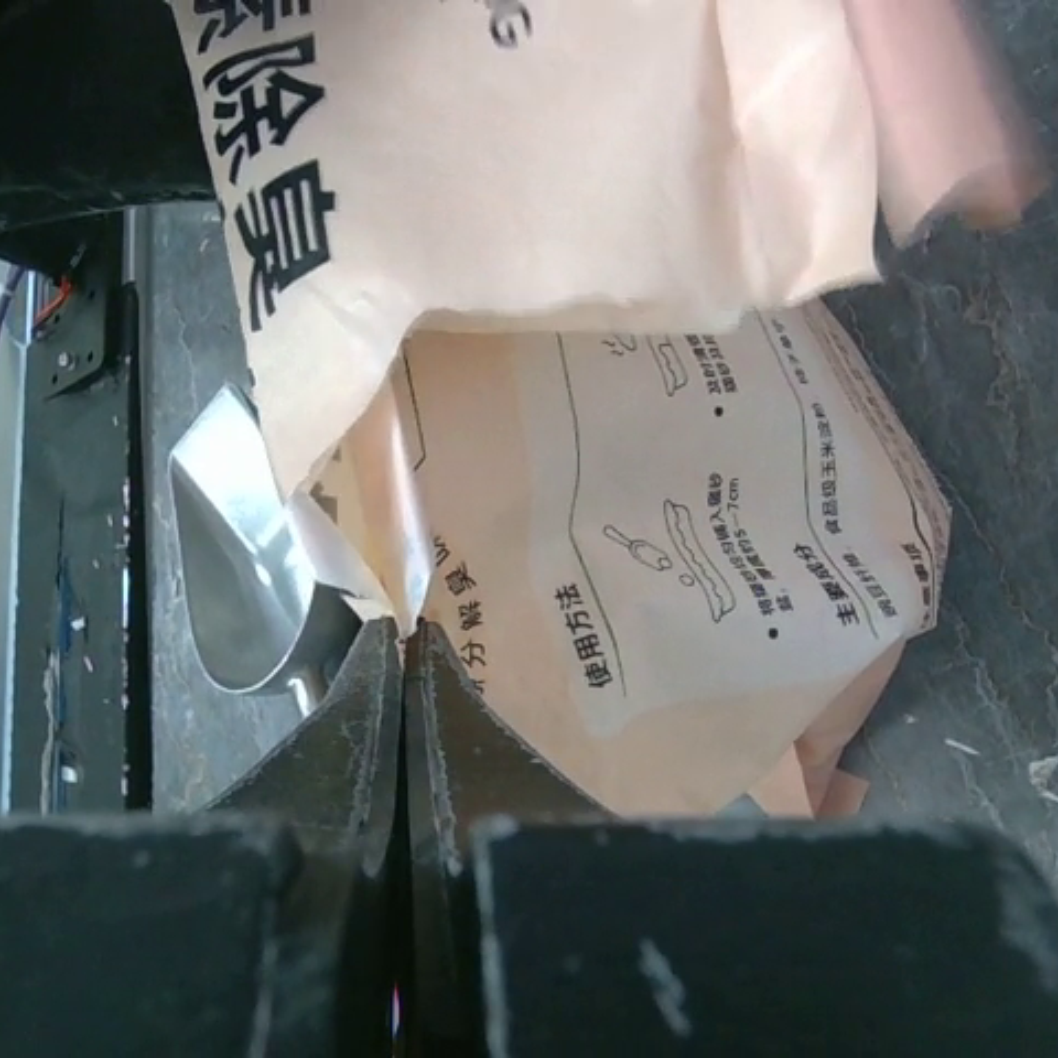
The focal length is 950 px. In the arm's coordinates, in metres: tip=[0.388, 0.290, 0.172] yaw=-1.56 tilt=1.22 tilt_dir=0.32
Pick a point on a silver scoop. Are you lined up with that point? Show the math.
Silver scoop: pixel (247, 638)
Going straight down, the gripper lands at: (766, 685)
Error right in the picture ~ -0.211 m
Error up in the picture ~ 0.029 m
Picture right, in the arm's axes = (cos(yaw), sin(yaw)) = (cos(-1.56), sin(-1.56)) = (0.011, -1.000)
Picture up, in the arm's axes = (-sin(yaw), cos(yaw)) = (1.000, 0.011)
Move = error right * picture right + error up * picture up = -0.211 * (0.011, -1.000) + 0.029 * (1.000, 0.011) = (0.027, 0.211) m
Target = tip + move = (0.388, 0.290) + (0.027, 0.211) = (0.415, 0.501) m
Distance to move = sqrt(0.027**2 + 0.211**2) = 0.213 m
Lined up (within 0.02 m)? 0.213 >= 0.02, so no
